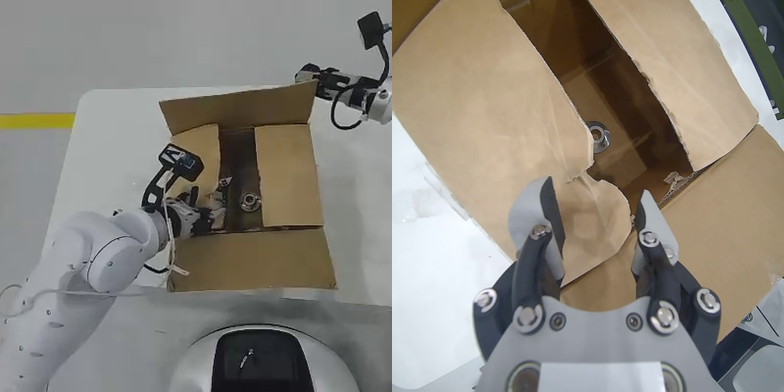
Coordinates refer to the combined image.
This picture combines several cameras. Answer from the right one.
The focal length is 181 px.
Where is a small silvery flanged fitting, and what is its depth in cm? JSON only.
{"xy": [600, 135], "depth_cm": 31.0}
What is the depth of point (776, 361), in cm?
36.6
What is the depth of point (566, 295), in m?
0.159
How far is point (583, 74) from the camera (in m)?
0.317
